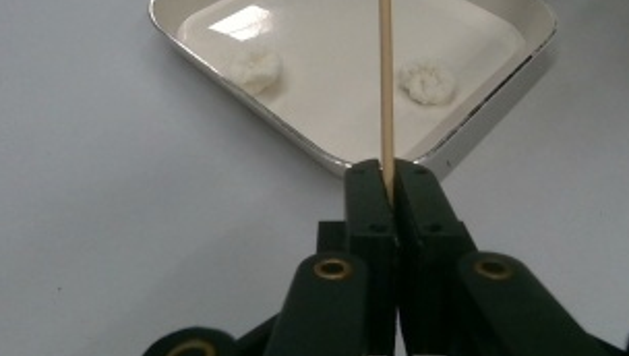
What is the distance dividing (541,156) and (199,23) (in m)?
0.17

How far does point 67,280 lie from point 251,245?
59 millimetres

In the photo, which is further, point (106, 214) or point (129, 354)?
point (106, 214)

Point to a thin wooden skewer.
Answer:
(385, 48)

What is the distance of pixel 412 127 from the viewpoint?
0.608 ft

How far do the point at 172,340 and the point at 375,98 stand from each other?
151 mm

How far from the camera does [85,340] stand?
0.14 m

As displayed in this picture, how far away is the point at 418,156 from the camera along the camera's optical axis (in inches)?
6.95

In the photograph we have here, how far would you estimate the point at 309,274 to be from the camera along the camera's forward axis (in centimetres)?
7.0

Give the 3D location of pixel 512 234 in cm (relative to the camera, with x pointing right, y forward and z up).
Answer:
(7.2, 15.9, -2.1)

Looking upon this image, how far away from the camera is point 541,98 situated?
7.88 inches

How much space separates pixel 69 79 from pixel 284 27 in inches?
3.92

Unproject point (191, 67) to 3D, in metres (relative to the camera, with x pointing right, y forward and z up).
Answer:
(-0.056, 0.206, 0.050)

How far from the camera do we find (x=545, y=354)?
5.2cm

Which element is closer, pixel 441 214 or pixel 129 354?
pixel 441 214

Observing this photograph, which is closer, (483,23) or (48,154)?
(48,154)

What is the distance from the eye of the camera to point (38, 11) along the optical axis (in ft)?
0.75

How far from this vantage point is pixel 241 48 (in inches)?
8.32
